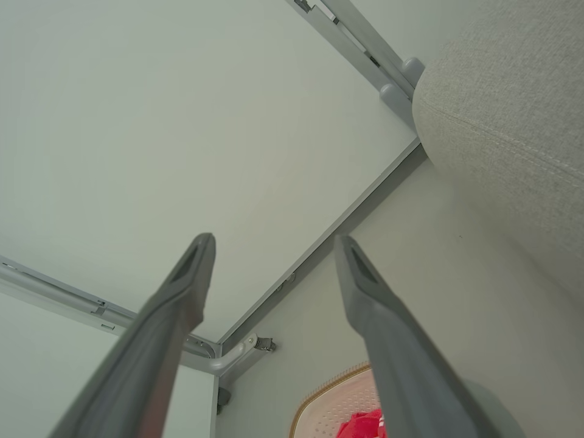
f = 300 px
Is the spot at pixel x=486, y=153 nearer to the point the photo was taken from than the spot at pixel x=147, y=152? (yes/no)
Answer: yes
Is the spot at pixel x=306, y=210 nearer to the point the photo was taken from than the spot at pixel x=184, y=94? (yes/no)
Answer: no
Camera-to-spot at pixel x=239, y=192 range, in centimeters?
Answer: around 76.8 cm
what depth is the spot at pixel x=243, y=113 at
[centimeters]
Answer: around 67.4 cm
